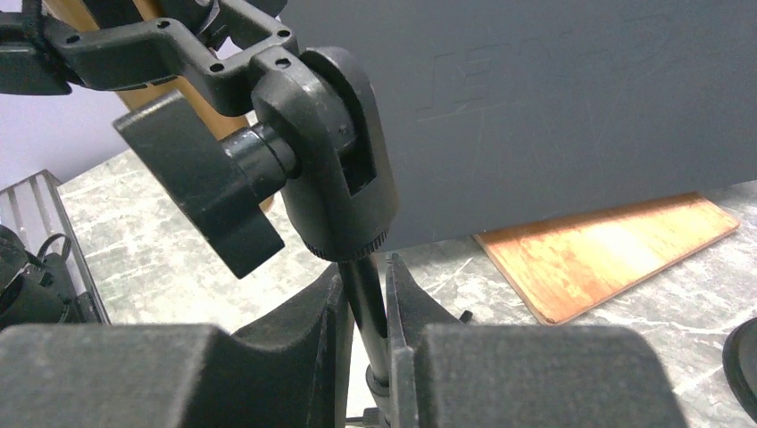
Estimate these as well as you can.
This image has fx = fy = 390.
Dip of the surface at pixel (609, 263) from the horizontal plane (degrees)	1
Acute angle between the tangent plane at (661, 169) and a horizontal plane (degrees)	65
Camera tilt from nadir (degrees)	40
